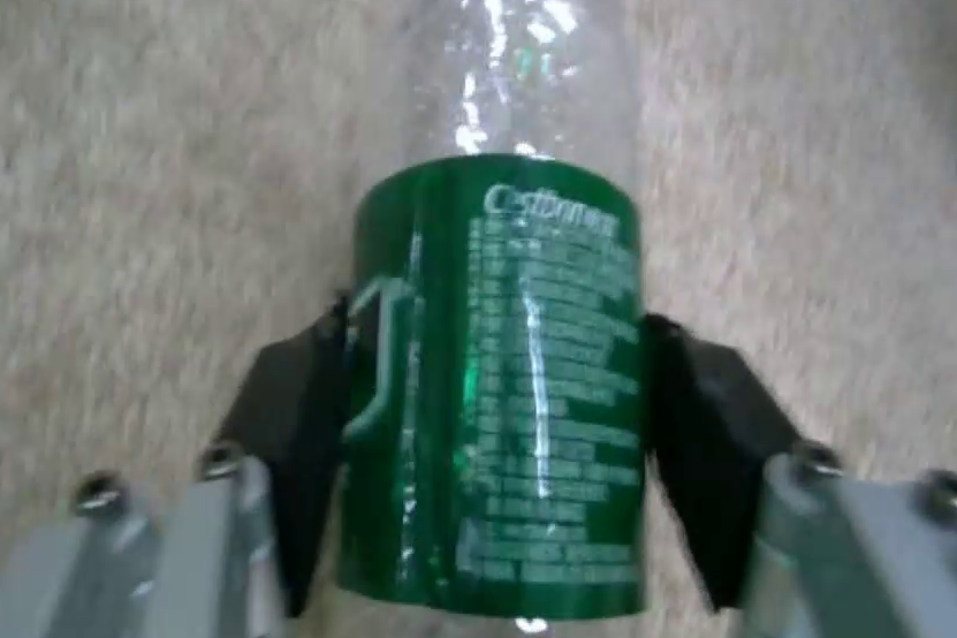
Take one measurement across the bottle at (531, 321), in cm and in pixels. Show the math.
Physical size ≈ 5.2 cm
Endpoints: (354, 305), (638, 331)
Apparent size = sqrt((638 - 354)^2 + (331 - 305)^2) = 285 px
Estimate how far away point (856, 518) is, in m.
0.070
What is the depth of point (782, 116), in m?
0.197
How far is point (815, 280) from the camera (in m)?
0.195
